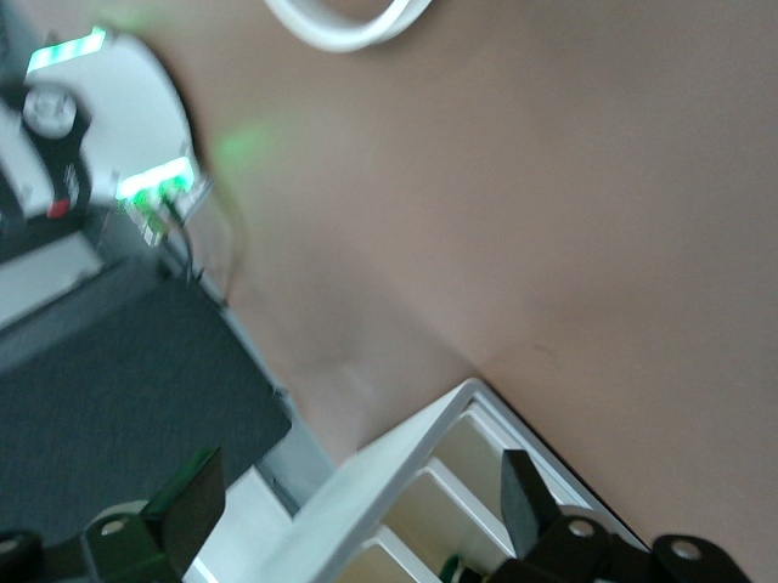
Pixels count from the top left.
To point my fingers straight at the white curved strip located at (314,23), up or down in my image?
=> up
Does the white curved strip located at (314,23) appear on the left or right relative to the tool tip?
=> left
Along the approach direction, how far must the gripper still advance to reach the white curved strip located at (314,23)? (Unit: m)
=> 0.163
